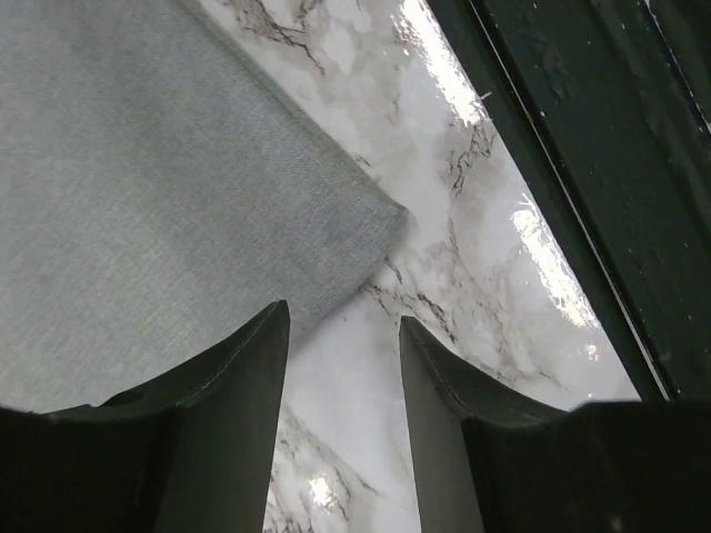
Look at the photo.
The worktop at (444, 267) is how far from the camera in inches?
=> approx. 8.6 in
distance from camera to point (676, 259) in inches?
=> approx. 7.9 in
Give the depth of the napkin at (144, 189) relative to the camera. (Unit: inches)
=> approx. 9.4 in
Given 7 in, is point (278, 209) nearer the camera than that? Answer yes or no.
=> no
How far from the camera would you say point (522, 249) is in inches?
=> approx. 8.4 in
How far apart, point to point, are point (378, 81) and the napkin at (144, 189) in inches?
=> approx. 5.5 in
